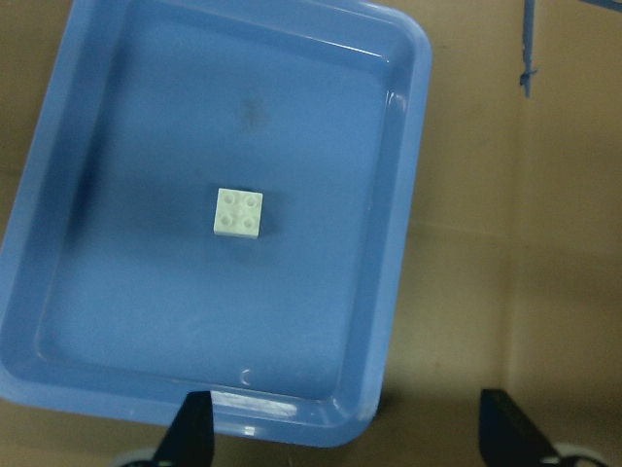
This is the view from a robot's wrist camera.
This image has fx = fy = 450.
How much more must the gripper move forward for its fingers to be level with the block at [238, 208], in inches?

About 7 inches, forward only.

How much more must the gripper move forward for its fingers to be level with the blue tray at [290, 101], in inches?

About 9 inches, forward only.

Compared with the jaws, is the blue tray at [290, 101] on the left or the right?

My answer: left.

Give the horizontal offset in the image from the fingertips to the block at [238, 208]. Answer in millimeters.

From here, 70 millimeters left.

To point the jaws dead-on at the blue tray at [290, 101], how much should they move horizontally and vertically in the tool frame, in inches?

You'd move 1 inch left and 6 inches up.

